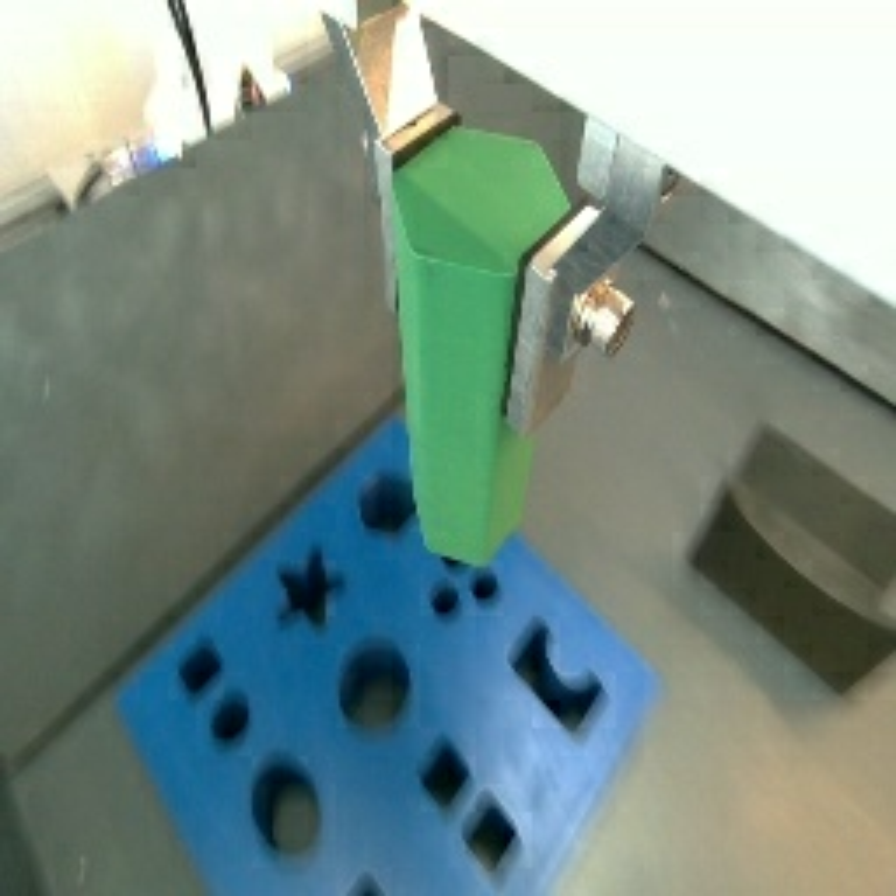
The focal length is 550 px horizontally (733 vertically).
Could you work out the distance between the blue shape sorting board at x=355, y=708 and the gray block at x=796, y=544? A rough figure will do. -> 31 cm
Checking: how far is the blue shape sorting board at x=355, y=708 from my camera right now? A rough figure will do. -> 35 cm
